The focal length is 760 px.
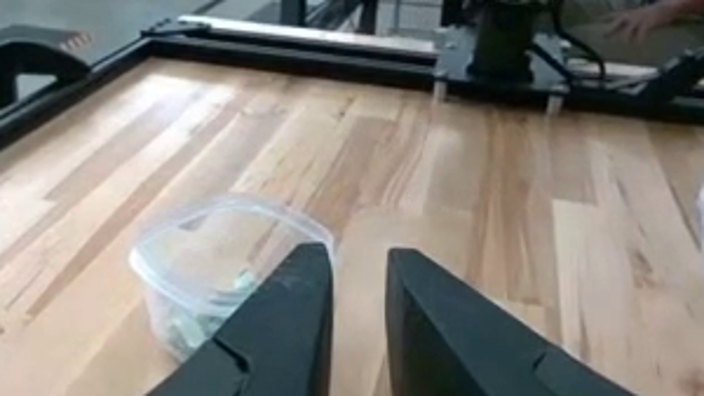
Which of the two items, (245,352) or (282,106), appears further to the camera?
(282,106)

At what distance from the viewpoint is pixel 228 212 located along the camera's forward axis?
0.506m

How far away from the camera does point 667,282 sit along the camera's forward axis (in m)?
0.474

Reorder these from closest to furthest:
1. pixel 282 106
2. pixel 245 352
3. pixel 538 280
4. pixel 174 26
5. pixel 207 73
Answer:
pixel 245 352, pixel 538 280, pixel 282 106, pixel 207 73, pixel 174 26

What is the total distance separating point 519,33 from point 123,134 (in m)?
0.382

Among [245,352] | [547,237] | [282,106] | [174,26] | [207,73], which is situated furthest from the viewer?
[174,26]

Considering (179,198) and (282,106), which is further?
(282,106)

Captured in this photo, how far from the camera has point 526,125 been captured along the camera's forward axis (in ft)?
2.279

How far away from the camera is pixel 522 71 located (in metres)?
0.743

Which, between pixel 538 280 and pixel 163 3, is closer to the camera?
pixel 538 280

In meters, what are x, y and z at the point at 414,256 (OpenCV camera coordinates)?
(0.008, 0.008, 0.103)

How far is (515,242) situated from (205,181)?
0.730 feet

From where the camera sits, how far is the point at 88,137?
1.994 ft

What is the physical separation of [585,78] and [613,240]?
0.277 metres

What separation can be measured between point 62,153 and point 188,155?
0.099 meters

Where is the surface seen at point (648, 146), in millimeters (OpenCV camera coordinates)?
(253, -45, 667)

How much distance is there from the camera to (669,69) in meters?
0.719

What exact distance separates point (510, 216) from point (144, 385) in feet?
0.937

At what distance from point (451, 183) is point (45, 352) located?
12.59 inches

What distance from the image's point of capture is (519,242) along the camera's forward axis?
0.505 metres

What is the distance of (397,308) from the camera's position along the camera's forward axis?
98 millimetres

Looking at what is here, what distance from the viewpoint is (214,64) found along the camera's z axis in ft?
2.598

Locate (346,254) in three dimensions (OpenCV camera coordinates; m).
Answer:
(-0.005, 0.034, 0.477)
